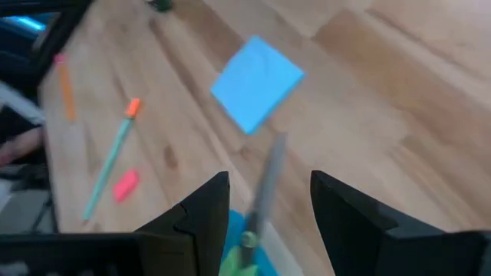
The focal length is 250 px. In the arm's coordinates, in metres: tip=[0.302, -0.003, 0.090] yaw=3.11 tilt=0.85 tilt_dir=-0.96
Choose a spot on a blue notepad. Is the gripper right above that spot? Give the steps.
Blue notepad: pixel (256, 81)
Going straight down, the gripper lands at: (336, 194)
Error right in the image: about -0.062 m
Error up in the image: about 0.108 m
Image right, in the arm's axes = (cos(yaw), sin(yaw)) = (cos(3.11), sin(3.11)) = (-1.000, 0.032)
Image up, in the arm's axes = (-sin(yaw), cos(yaw)) = (-0.032, -1.000)
Move = error right * image right + error up * image up = -0.062 * (-1.000, 0.032) + 0.108 * (-0.032, -1.000) = (0.059, -0.110) m
Goal = tip + move = (0.302, -0.003) + (0.059, -0.110) = (0.361, -0.113) m
Distance to move = sqrt(0.059^2 + (-0.110)^2) = 0.125 m
Lined up (within 0.02 m)? 0.125 >= 0.02, so no
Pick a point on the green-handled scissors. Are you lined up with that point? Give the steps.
Green-handled scissors: pixel (239, 265)
Going straight down, the gripper lands at: (336, 194)
Error right in the image: about -0.067 m
Error up in the image: about -0.051 m
Image right, in the arm's axes = (cos(yaw), sin(yaw)) = (cos(3.11), sin(3.11)) = (-1.000, 0.032)
Image up, in the arm's axes = (-sin(yaw), cos(yaw)) = (-0.032, -1.000)
Move = error right * image right + error up * image up = -0.067 * (-1.000, 0.032) + (-0.051) * (-0.032, -1.000) = (0.069, 0.049) m
Goal = tip + move = (0.302, -0.003) + (0.069, 0.049) = (0.371, 0.046) m
Distance to move = sqrt(0.069^2 + 0.049^2) = 0.085 m
Lined up (within 0.02 m)? 0.085 >= 0.02, so no
